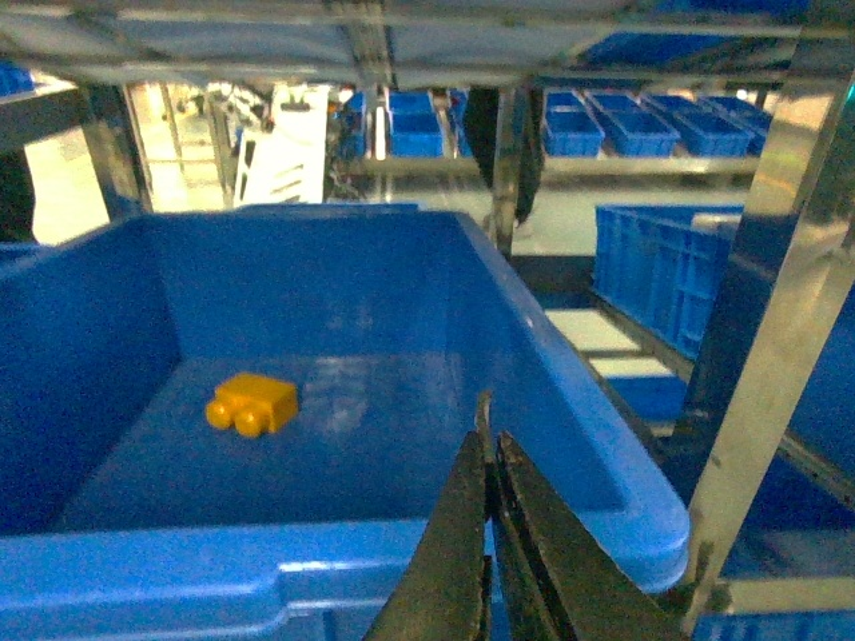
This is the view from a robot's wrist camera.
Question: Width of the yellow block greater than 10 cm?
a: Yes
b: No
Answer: b

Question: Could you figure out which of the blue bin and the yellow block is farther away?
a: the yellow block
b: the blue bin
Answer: a

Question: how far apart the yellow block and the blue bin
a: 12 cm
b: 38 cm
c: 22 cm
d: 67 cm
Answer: b

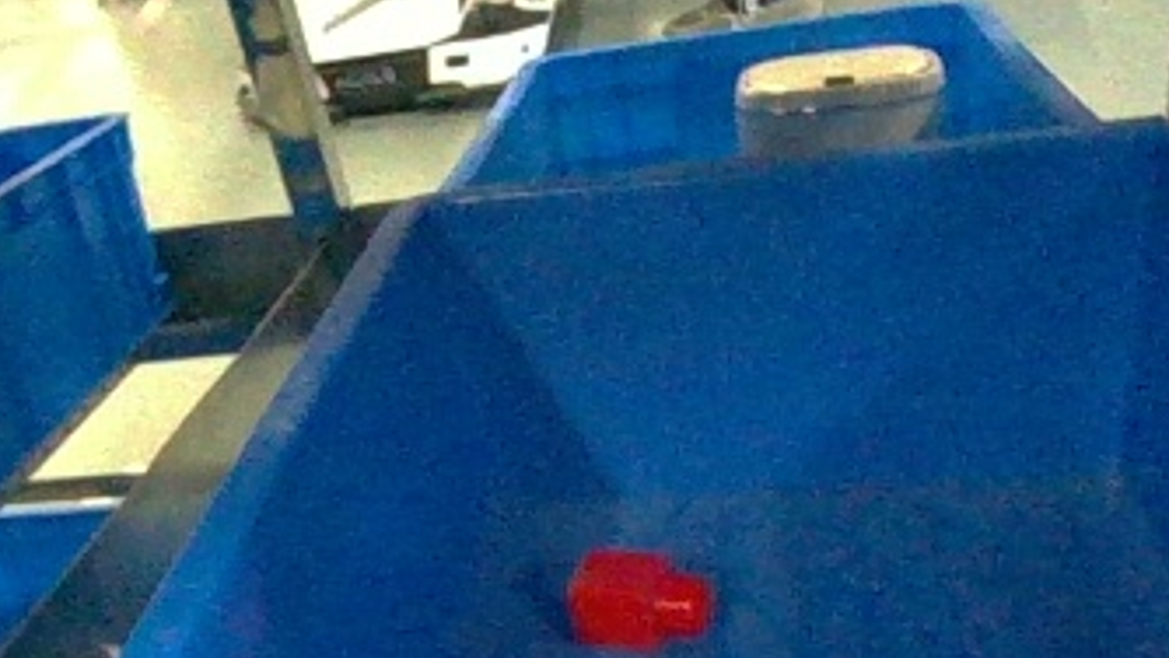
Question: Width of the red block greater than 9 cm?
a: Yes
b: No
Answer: b

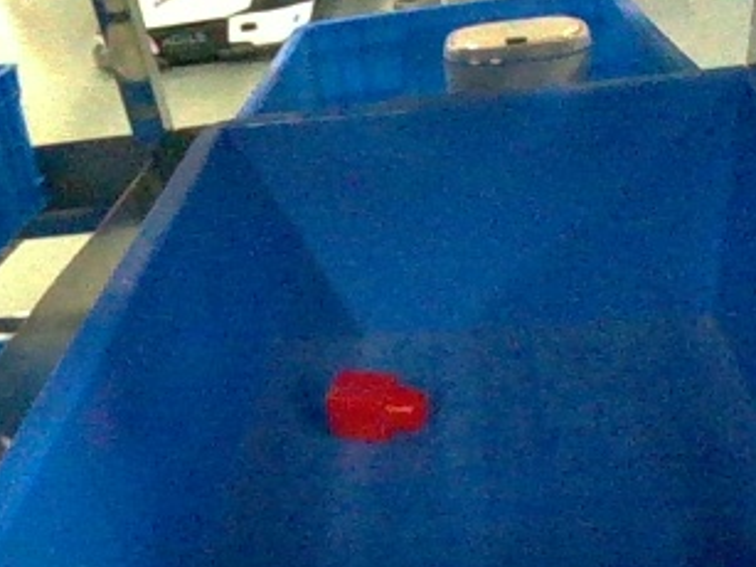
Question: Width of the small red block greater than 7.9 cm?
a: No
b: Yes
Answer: a

